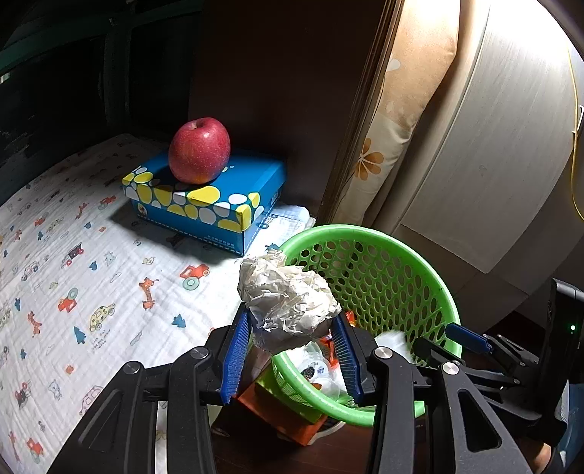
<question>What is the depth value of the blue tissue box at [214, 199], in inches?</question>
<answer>11 inches</answer>
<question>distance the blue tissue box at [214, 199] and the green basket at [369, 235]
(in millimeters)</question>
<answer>224 millimeters</answer>
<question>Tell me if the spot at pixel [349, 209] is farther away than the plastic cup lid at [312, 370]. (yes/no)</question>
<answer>yes</answer>
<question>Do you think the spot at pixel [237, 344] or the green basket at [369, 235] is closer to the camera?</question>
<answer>the spot at pixel [237, 344]</answer>
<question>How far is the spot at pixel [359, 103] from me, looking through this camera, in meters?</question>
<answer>0.29 meters</answer>
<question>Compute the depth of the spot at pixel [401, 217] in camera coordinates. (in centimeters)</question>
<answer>60 centimeters</answer>
